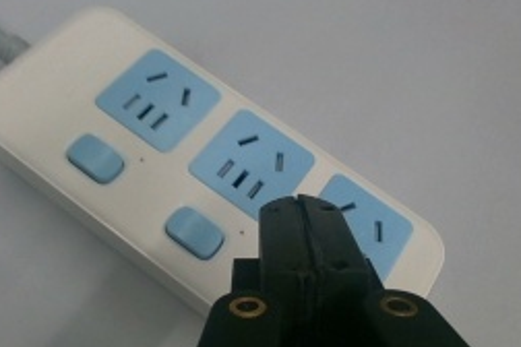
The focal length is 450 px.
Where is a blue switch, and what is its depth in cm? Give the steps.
Position in the image: (191, 230)
Edge pixels: (172, 214), (216, 248)
Apparent size = √((216 - 172)² + (248 - 214)²) = 56 px
True size ≈ 1.8 cm
Depth = focal length × true size / apparent size = 450 × 1.8 / 56 = 14.5 cm
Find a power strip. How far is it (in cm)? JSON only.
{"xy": [158, 155], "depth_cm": 15.5}
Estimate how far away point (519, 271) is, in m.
0.193
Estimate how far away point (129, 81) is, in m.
0.164
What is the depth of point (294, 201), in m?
0.116
